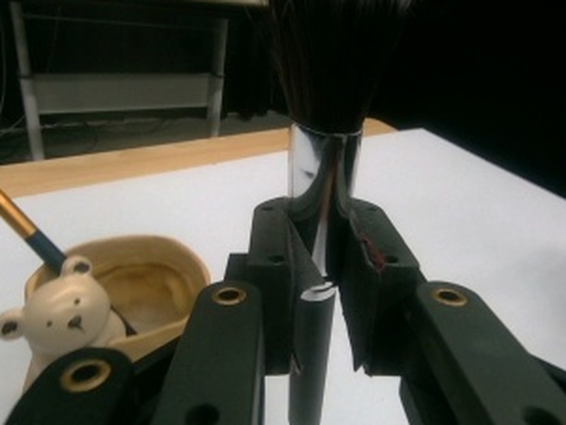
Of the thin paintbrush @ 2,207 and pixel 53,83, which is a longer way from the camera?
a. the thin paintbrush @ 2,207
b. pixel 53,83
Answer: b
Of the silver ferrule @ 322,183 and pixel 12,158, which is a longer way from the camera?
a. the silver ferrule @ 322,183
b. pixel 12,158
Answer: b
Of pixel 288,78 and pixel 480,209, which is a longer way from the camera?
a. pixel 480,209
b. pixel 288,78
Answer: a
Of pixel 185,335 and pixel 196,168, which is a longer way from the camera?
a. pixel 185,335
b. pixel 196,168
Answer: b
depth from camera for pixel 44,91
a. 26 inches
b. 56 inches
Answer: b
